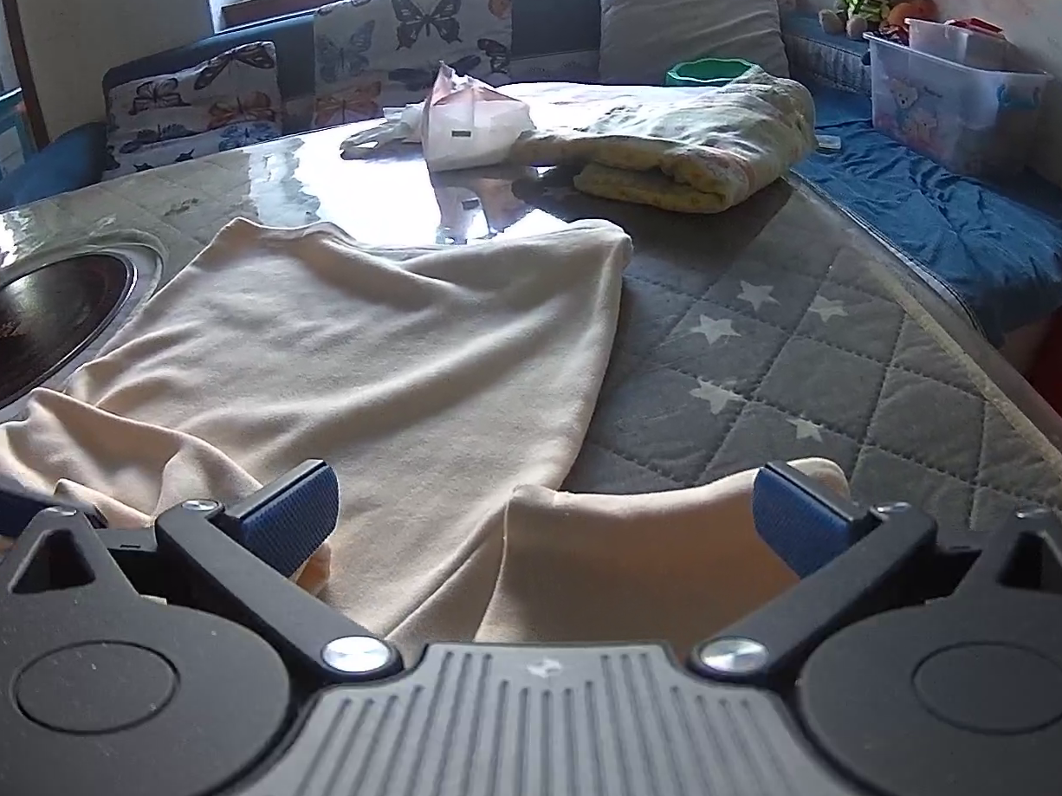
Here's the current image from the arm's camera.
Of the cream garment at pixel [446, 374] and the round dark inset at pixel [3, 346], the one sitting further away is the round dark inset.
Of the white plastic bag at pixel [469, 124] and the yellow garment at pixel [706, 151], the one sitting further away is the white plastic bag.
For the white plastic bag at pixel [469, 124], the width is 75 mm.
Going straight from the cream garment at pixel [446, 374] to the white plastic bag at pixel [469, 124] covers 274 mm.
